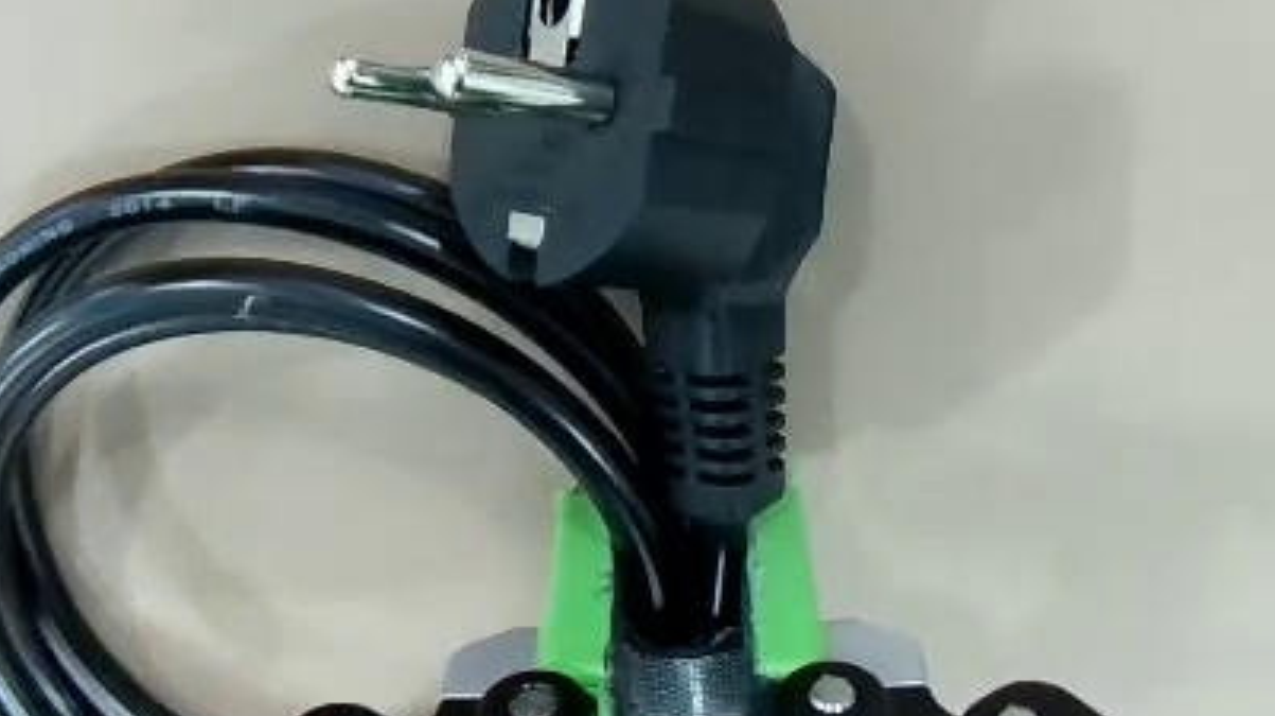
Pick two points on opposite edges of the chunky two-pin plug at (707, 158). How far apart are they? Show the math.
Physical span ≈ 3.5 cm
Edges: (552, 284), (816, 70)
Span in the image = sqrt((816 - 552)^2 + (284 - 70)^2) = 340 px
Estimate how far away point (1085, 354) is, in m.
0.161
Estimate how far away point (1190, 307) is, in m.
0.160
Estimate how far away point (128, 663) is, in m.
0.167
